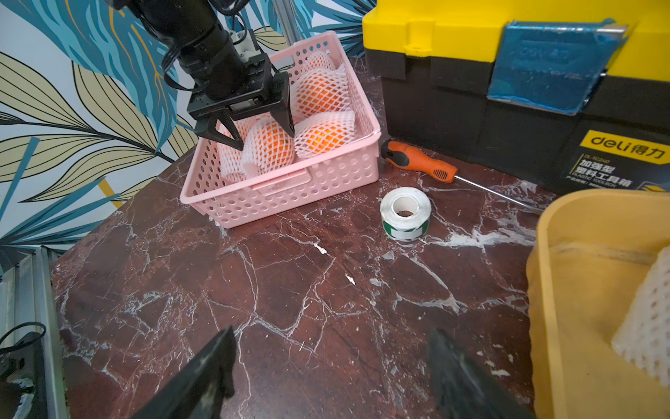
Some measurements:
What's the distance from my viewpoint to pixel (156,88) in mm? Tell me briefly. Roughly 503 millimeters from the viewpoint.
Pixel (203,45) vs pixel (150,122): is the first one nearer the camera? Yes.
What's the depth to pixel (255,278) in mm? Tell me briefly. Looks like 295 millimeters.
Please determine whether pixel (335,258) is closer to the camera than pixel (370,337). No.
